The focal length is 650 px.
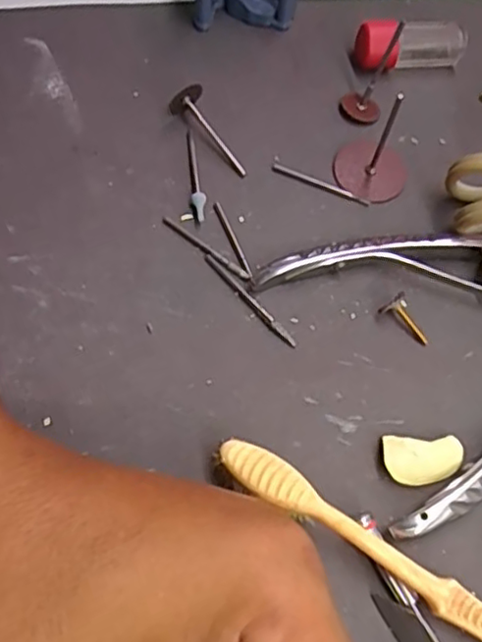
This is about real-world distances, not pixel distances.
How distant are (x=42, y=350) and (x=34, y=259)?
0.130 feet

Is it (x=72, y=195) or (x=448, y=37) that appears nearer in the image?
(x=72, y=195)

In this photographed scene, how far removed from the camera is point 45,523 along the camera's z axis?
138 millimetres

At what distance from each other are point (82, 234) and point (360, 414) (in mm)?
129

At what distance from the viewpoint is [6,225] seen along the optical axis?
0.838 feet

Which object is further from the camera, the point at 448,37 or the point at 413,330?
the point at 448,37

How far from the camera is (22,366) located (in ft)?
0.750

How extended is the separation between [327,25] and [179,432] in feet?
0.733

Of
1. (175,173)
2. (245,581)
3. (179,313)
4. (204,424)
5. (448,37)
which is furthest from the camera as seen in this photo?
(448,37)

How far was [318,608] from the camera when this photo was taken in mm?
139

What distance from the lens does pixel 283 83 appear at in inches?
11.96

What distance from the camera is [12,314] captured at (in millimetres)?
240

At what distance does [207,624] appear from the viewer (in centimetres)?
13.5

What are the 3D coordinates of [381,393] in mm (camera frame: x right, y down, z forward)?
(50, 26, 230)

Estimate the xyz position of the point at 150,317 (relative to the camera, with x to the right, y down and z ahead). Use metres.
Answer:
(-0.034, -0.001, 0.240)

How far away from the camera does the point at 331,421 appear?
22.4 cm

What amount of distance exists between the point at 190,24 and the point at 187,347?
0.174 m

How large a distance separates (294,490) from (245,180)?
13.5 cm

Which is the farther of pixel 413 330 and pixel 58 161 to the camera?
pixel 58 161

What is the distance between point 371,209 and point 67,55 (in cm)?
15.7

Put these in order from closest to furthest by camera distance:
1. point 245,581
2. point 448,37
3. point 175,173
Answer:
1. point 245,581
2. point 175,173
3. point 448,37

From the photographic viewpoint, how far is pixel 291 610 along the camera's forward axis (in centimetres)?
13.6

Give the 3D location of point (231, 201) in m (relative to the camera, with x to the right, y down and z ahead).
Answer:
(-0.004, -0.049, 0.266)
